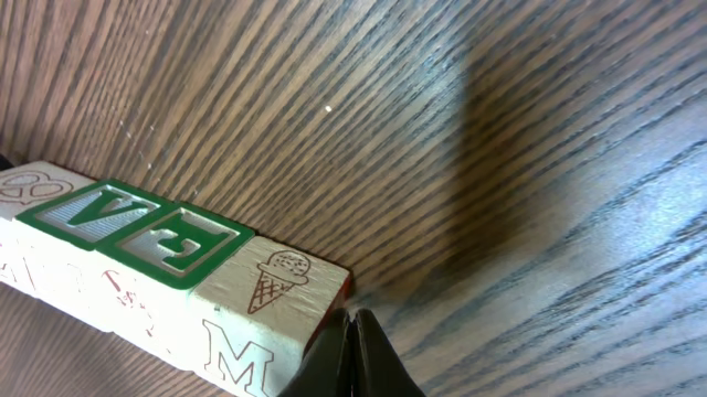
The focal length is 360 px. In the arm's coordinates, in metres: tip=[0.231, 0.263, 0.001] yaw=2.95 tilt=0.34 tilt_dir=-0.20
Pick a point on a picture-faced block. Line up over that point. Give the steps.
Picture-faced block: at (266, 297)
Where the gripper would land: (363, 300)
Gap right in the picture ≈ -0.018 m
Gap up in the picture ≈ 0.012 m
Picture right, in the arm's axes = (cos(yaw), sin(yaw)) = (cos(2.95), sin(2.95)) = (-0.982, 0.190)
Picture up, in the arm's axes = (-sin(yaw), cos(yaw)) = (-0.190, -0.982)
Move = gap right × picture right + gap up × picture up = -0.018 × (-0.982, 0.190) + 0.012 × (-0.190, -0.982) = (0.015, -0.015) m
Target = tip + move = (0.231, 0.263) + (0.015, -0.015) = (0.246, 0.248) m
Length of the move = √(0.015² + (-0.015)²) = 0.021 m
Already lined up (within 0.02 m)? 0.021 ≥ 0.02, so no
